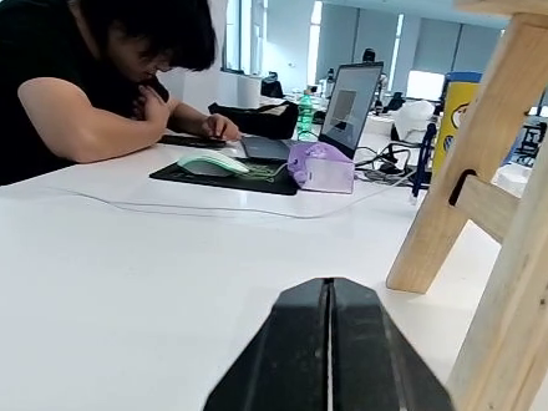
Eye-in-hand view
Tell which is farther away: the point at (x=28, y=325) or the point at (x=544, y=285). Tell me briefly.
Probably the point at (x=28, y=325).
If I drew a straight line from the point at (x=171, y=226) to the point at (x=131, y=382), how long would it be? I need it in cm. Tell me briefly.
Best guess: 25.7 centimeters.
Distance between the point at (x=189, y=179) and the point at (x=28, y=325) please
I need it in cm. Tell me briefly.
It's about 42.0 centimeters.
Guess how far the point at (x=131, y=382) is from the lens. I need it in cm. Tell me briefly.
It's roughly 20.5 centimeters from the lens.
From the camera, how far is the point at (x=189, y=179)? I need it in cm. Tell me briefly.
Depth: 65.6 centimeters.
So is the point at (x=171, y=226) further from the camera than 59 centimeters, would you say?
no
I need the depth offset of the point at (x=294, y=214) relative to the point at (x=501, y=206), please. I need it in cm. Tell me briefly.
That's about 33.7 centimeters.
